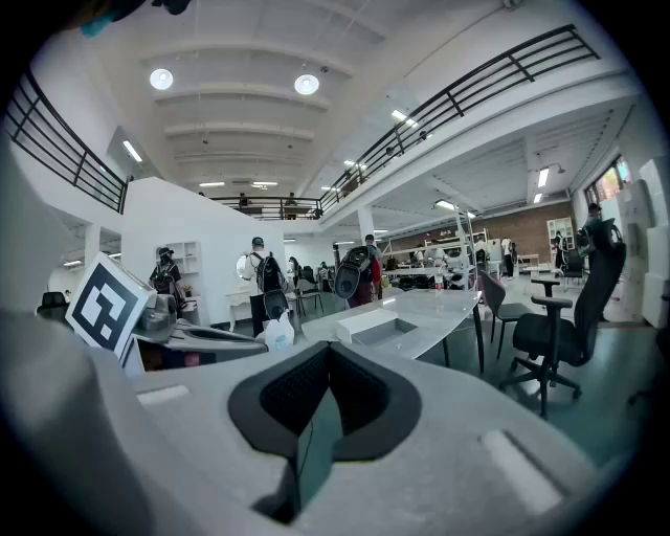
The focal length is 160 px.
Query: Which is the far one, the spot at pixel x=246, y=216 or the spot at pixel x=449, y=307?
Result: spot at pixel x=246, y=216
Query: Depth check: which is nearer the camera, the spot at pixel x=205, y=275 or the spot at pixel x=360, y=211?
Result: spot at pixel x=205, y=275
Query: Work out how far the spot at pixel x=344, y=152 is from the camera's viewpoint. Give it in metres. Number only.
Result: 4.68
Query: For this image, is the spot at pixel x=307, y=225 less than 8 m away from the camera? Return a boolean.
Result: True
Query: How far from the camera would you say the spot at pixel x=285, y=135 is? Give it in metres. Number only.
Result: 4.43
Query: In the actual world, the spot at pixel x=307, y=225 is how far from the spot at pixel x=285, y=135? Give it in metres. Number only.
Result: 3.30
